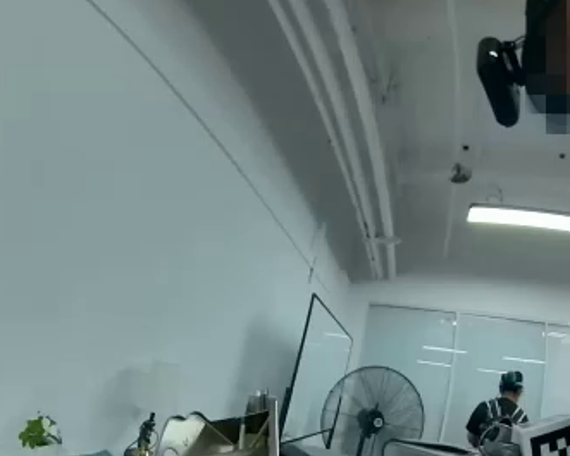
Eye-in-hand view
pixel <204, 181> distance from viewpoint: 1.23 m
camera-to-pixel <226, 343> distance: 1.24 m
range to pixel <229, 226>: 1.37 m
